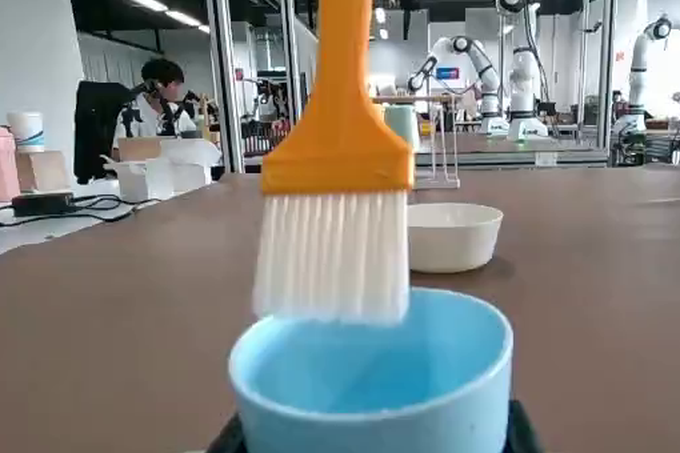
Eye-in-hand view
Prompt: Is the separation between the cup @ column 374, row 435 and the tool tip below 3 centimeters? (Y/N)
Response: N

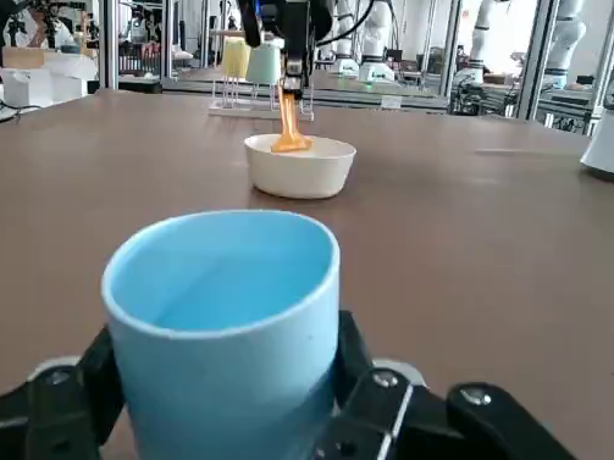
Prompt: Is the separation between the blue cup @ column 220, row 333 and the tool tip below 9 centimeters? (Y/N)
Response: Y

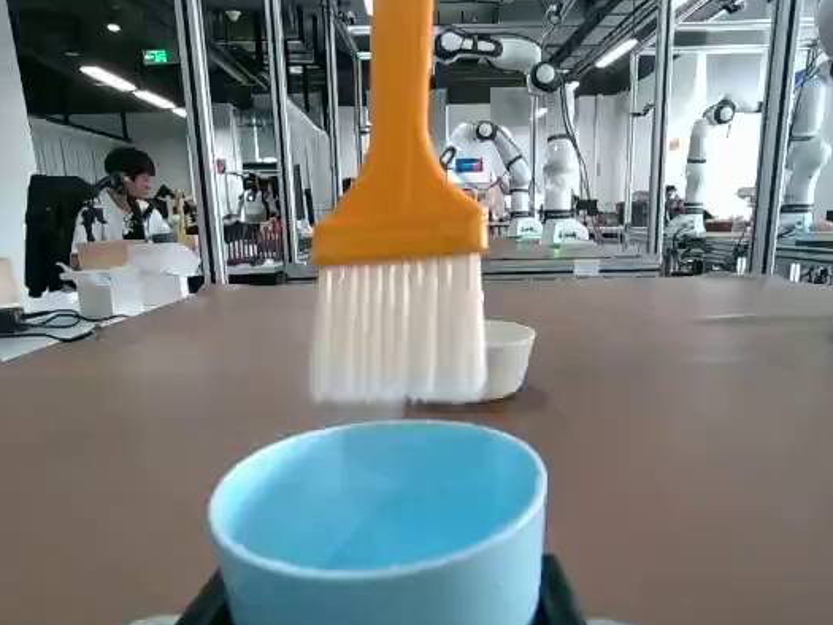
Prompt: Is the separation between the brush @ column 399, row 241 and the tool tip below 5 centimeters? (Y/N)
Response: N

